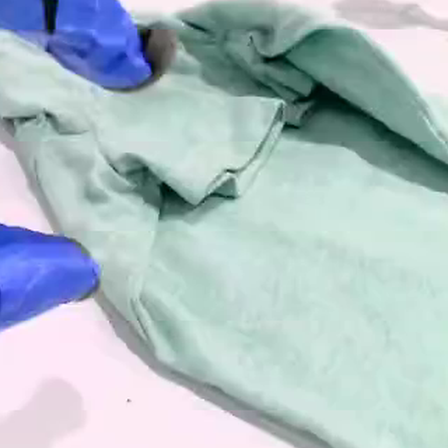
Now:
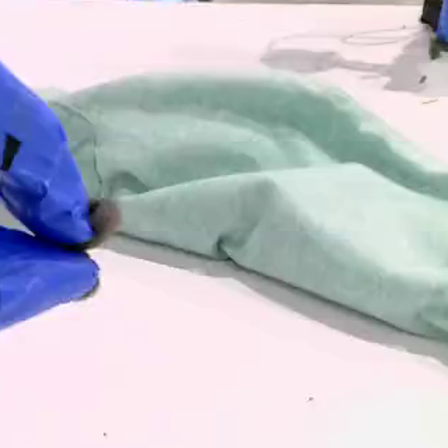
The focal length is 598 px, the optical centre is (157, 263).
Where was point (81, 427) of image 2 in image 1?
[99, 393]
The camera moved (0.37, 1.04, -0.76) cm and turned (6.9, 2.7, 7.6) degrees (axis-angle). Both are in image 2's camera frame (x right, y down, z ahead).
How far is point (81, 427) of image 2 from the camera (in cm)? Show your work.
Match in image 1: (99, 393)
Lens distortion: too large to triangulate
Depth by eye ≈ 15.3 cm
